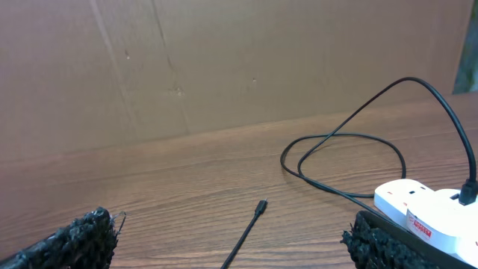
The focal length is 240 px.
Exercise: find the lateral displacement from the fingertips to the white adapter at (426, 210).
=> With respect to the gripper tips, the lateral displacement of the white adapter at (426, 210) is 19.2 cm right.
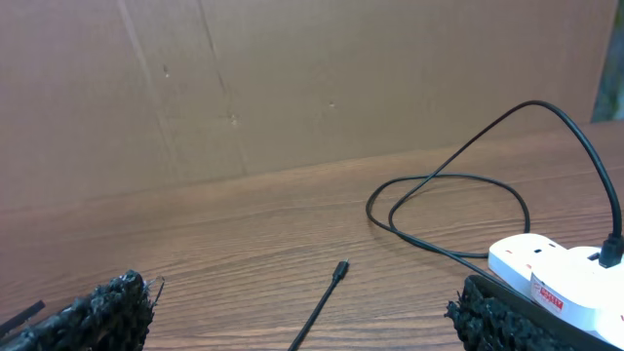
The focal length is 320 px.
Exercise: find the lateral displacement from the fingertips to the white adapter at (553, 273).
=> With respect to the gripper tips, the lateral displacement of the white adapter at (553, 273) is 19.1 cm right.
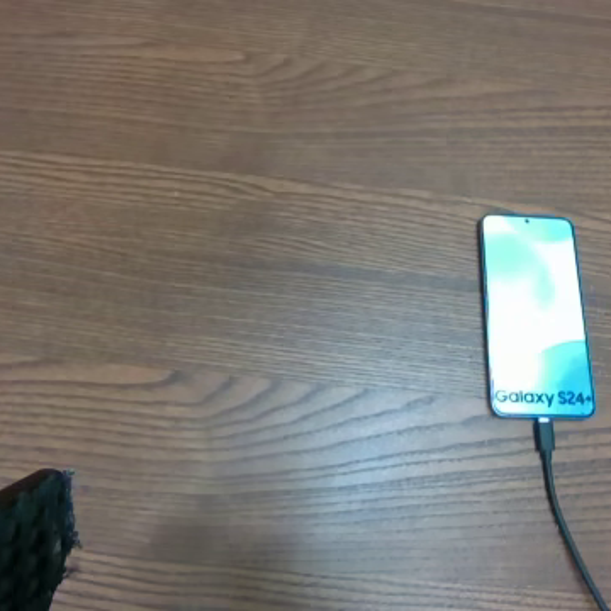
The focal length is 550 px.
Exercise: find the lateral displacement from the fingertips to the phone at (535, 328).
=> With respect to the gripper tips, the lateral displacement of the phone at (535, 328) is 14.4 cm right.
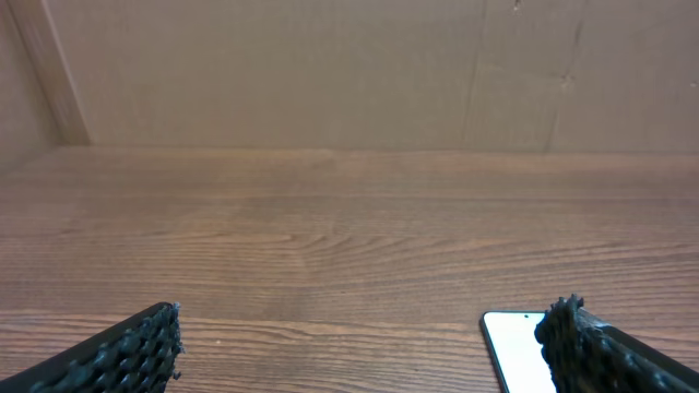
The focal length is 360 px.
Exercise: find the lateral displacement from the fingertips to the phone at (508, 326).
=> With respect to the gripper tips, the lateral displacement of the phone at (508, 326) is 13.0 cm right.
